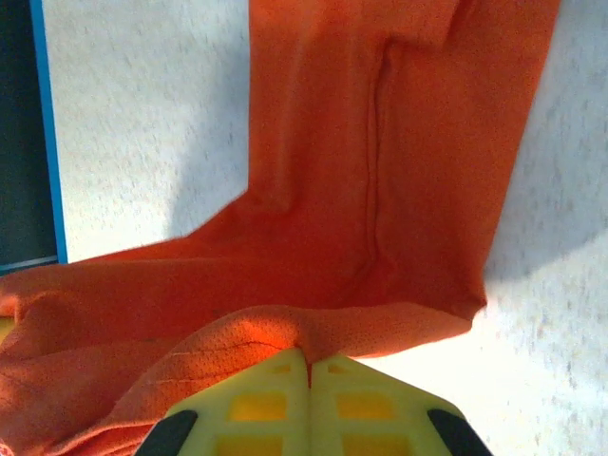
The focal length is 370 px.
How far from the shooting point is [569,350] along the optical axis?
21.4 centimetres

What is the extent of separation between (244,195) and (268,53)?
0.383 ft

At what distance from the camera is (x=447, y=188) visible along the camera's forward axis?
0.748ft

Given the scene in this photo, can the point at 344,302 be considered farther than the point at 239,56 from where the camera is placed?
No

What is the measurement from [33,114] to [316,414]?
746mm

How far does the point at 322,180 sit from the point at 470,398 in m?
0.18

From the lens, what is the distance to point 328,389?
2.75 inches

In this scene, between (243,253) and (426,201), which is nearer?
(426,201)

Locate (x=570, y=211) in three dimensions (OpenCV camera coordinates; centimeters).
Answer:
(14.7, -1.1, 20.4)

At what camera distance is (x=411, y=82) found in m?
0.23

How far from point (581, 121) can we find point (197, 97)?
0.32 metres

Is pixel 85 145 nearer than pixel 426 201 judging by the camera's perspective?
No

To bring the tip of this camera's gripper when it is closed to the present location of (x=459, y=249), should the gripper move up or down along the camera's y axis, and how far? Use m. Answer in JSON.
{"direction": "up", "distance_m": 0.024}

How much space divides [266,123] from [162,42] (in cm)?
17.7

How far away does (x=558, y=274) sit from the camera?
8.33 inches

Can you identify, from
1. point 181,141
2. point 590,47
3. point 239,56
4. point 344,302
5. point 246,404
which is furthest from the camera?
point 181,141

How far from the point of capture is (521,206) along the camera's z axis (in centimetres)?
21.7

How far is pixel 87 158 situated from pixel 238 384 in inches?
21.74

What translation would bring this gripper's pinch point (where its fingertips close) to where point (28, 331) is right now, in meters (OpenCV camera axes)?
(-0.116, 0.006, 0.058)

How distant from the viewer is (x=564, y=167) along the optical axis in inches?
7.96

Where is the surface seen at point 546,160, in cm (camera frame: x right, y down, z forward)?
(13.5, -4.0, 20.6)

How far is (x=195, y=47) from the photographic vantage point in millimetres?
357

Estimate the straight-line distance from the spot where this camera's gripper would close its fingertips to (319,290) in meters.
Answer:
0.17

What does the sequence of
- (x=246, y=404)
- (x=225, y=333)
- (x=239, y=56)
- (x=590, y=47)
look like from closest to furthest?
(x=246, y=404)
(x=225, y=333)
(x=590, y=47)
(x=239, y=56)

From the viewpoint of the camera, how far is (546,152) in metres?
0.21

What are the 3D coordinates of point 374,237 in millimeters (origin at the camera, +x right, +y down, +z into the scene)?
(47, 4, 255)

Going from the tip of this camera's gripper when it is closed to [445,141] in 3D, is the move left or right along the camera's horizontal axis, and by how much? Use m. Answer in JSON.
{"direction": "right", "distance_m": 0.084}
